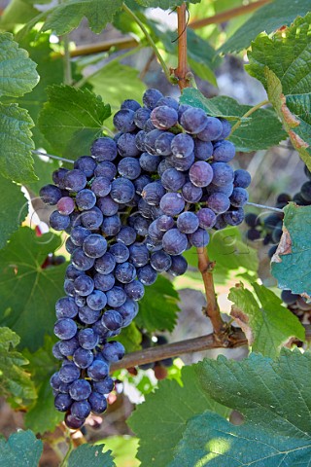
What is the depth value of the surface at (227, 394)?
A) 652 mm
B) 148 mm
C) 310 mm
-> A) 652 mm
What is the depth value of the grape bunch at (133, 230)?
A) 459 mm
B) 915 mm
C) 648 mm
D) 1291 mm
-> C) 648 mm
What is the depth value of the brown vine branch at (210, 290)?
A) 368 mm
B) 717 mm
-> B) 717 mm
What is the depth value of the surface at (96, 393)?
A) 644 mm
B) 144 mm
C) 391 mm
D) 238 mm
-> A) 644 mm
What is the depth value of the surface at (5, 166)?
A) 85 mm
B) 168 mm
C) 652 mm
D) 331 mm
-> C) 652 mm
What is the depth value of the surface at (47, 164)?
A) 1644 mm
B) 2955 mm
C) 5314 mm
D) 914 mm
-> D) 914 mm
